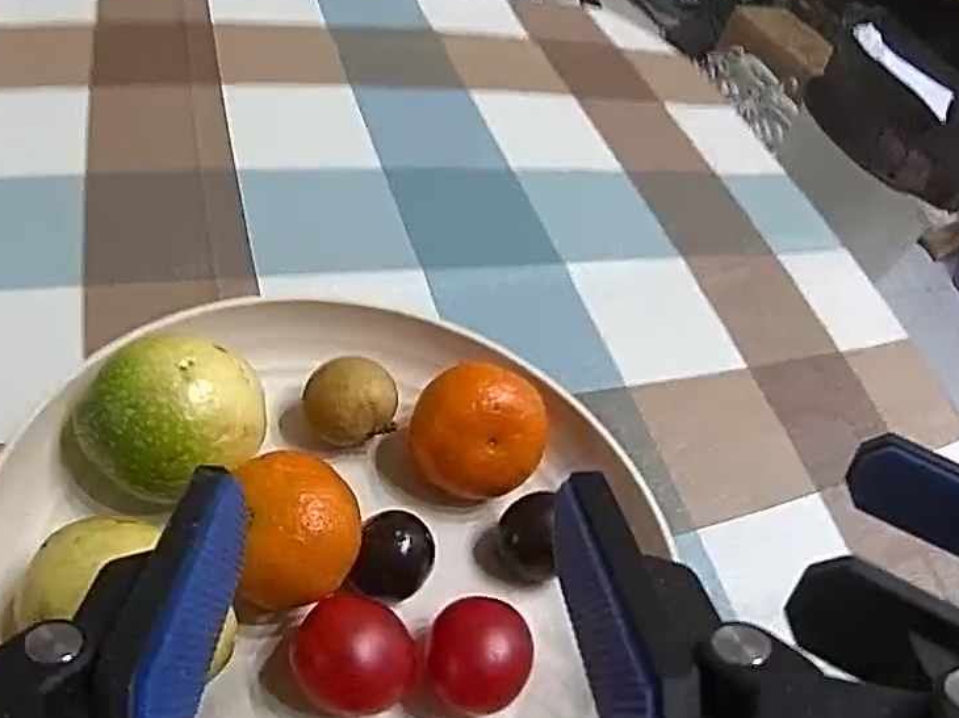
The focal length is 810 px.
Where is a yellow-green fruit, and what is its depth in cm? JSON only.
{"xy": [172, 406], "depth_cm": 19.6}
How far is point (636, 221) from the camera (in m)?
0.38
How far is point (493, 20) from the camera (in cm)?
49.0
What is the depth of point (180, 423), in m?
0.20
